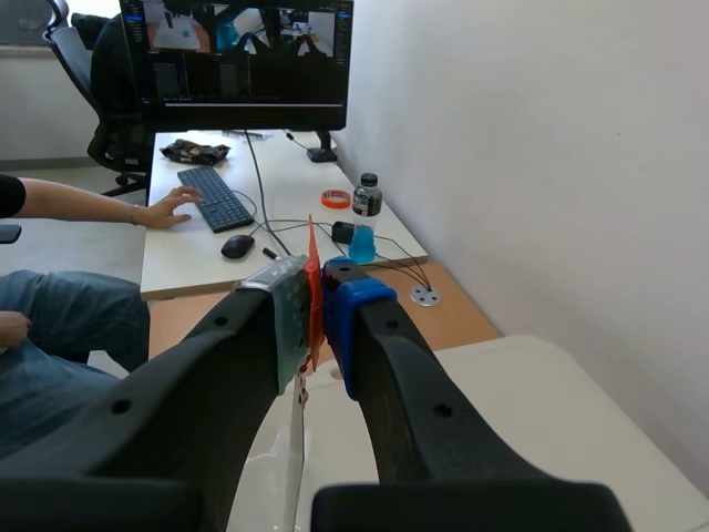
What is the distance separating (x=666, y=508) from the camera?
0.42 m

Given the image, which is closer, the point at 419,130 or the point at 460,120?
the point at 460,120

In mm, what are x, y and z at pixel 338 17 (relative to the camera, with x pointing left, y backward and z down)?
(65, -1216, -697)

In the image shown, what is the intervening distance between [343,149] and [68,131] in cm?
228.1

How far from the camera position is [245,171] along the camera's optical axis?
1480mm

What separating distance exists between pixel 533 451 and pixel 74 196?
1.13 meters

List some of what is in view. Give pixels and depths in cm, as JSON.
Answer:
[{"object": "orange handle", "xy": [312, 290], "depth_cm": 12.3}, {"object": "bottle", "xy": [365, 217], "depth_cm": 103.7}, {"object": "keyboard", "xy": [218, 198], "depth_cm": 128.0}, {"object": "monitor", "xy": [238, 61], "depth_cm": 121.6}]

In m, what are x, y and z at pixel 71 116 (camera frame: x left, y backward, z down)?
(1.928, -2.847, -0.977)

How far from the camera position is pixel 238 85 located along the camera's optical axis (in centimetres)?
125.1

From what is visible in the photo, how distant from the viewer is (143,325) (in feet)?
4.08

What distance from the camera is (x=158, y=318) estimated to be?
2.915 ft

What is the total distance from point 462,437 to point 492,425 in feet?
1.55

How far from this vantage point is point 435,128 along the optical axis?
1.07 metres

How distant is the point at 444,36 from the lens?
38.65 inches

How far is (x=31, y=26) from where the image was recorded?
8.692 feet

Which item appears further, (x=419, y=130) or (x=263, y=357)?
(x=419, y=130)

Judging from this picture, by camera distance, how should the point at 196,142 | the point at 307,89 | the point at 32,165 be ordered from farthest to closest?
the point at 32,165 > the point at 196,142 > the point at 307,89

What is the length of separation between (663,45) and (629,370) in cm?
45.4
